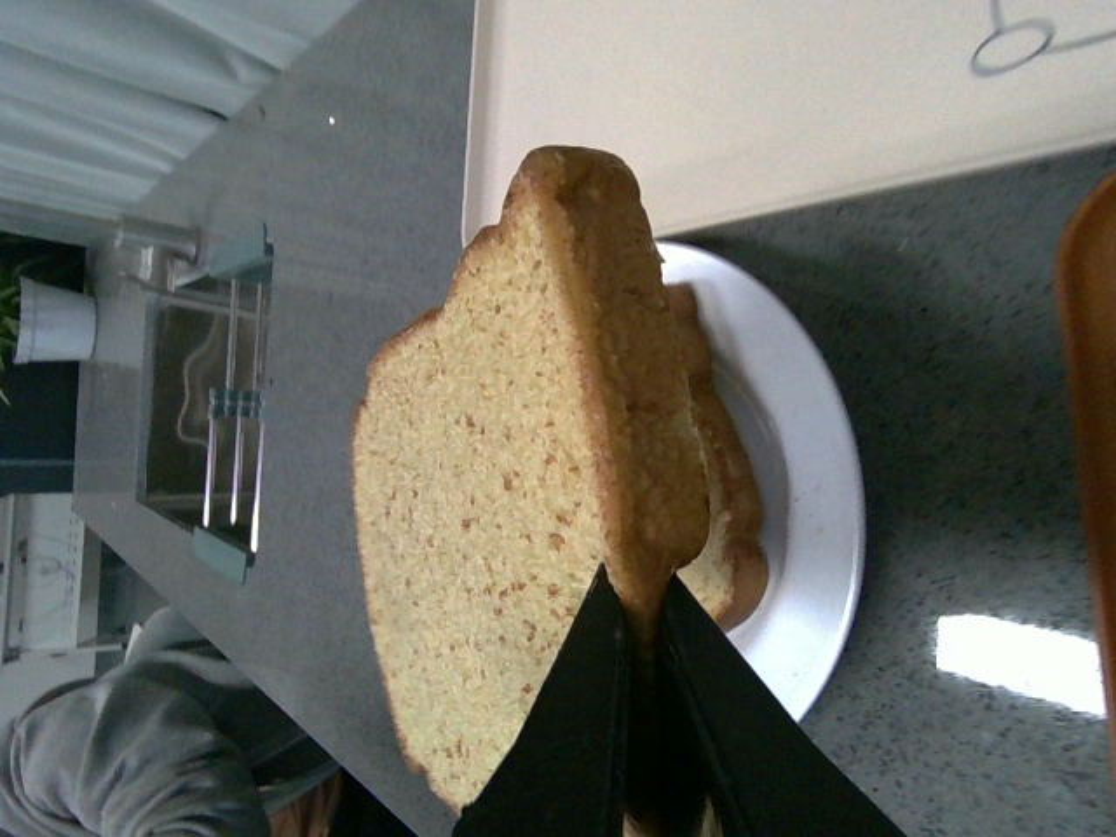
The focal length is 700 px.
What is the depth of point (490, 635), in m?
0.133
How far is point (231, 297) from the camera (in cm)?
81.0
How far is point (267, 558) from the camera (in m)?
0.692
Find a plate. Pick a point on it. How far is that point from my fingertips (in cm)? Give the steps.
Where the fingertips would meet: at (613, 582), depth ~ 10.0 cm
Plate: at (773, 379), depth ~ 24.1 cm
Forward = object depth - fingertip depth = 24.1 - 10.0 = 14.1 cm
Right of the fingertips ~ 6.7 cm
Down from the fingertips ~ -3.9 cm
Total distance = sqrt(forward**2 + right**2 + down**2) = sqrt(14.1**2 + 6.7**2 + (-3.9)**2) = 16.1 cm
